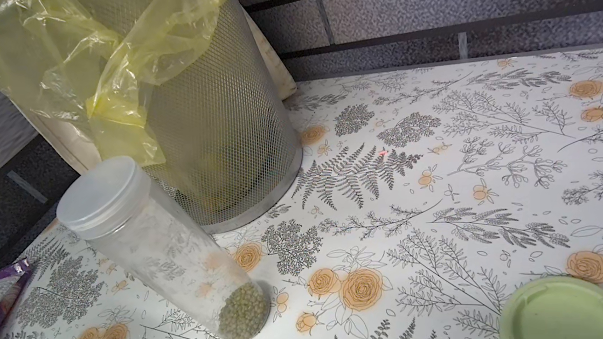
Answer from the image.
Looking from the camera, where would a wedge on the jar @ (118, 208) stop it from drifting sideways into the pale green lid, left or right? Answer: Right.
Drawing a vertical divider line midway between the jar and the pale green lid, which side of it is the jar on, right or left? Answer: Left.
